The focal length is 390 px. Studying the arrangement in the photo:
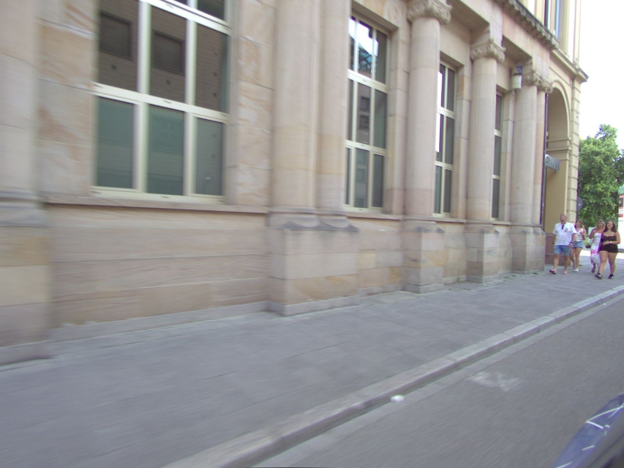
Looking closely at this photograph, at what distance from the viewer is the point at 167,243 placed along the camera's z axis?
4798 mm

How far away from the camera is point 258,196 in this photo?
5.91 meters

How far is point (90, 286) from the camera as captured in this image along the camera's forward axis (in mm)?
4173

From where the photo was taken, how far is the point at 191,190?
17.9 feet

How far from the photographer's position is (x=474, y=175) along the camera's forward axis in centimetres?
1023

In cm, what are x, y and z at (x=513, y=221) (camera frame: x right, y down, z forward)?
(601, -37, 1203)

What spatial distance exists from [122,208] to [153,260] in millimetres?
700

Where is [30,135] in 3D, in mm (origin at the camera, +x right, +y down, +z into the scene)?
(-2735, -916, 3590)

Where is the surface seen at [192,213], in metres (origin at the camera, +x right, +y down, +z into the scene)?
(-1.61, -0.27, 5.08)

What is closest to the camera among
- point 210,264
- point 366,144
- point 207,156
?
point 210,264

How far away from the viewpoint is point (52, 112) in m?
4.00

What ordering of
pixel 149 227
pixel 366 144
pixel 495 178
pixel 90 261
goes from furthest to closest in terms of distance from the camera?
pixel 495 178 > pixel 366 144 > pixel 149 227 > pixel 90 261

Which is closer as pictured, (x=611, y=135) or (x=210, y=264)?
(x=210, y=264)

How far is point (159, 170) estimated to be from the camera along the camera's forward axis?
201 inches

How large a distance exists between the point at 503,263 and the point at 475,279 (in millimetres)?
2048

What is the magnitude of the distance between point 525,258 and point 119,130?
11.5 metres

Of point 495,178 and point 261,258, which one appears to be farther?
point 495,178

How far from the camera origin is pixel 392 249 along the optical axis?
26.1 ft

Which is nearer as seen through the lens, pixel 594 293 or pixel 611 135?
pixel 594 293

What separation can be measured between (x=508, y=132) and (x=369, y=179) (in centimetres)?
652

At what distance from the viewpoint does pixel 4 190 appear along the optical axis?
3.36 metres

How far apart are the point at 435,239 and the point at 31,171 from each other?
712cm

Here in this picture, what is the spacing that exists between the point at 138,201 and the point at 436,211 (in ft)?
24.0
